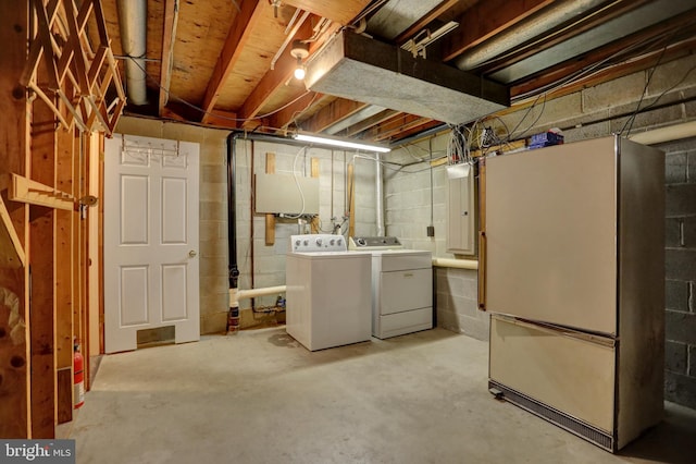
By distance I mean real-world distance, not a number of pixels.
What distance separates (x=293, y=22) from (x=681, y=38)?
238cm

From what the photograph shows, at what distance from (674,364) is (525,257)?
1.25 metres

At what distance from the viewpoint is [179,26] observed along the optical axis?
2.38m

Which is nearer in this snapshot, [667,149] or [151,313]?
[667,149]

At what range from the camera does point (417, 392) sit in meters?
2.44

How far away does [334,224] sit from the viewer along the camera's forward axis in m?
4.62

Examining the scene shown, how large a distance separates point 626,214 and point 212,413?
2690 mm

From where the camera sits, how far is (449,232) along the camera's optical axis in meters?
3.82

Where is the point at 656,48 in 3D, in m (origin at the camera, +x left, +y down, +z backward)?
(-1.97, -1.17, -2.17)

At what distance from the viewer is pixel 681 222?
221 centimetres

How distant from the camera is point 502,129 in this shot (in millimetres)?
3377

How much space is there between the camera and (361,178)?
16.0ft

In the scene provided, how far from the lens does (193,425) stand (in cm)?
203

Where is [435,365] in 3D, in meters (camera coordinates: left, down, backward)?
(-0.76, 1.15, -2.94)

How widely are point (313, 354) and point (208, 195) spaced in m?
2.13

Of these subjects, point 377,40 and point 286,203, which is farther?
point 286,203

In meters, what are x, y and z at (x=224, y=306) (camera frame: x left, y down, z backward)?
(1.43, 0.86, -3.94)

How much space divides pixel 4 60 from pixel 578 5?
8.32 feet

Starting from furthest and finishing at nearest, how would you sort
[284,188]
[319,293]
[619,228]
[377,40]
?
[284,188] > [319,293] > [377,40] > [619,228]

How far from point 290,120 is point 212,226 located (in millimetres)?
1490

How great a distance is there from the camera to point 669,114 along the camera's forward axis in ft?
7.47

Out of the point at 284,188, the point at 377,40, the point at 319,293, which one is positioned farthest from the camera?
the point at 284,188

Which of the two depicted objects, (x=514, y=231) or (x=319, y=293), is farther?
(x=319, y=293)
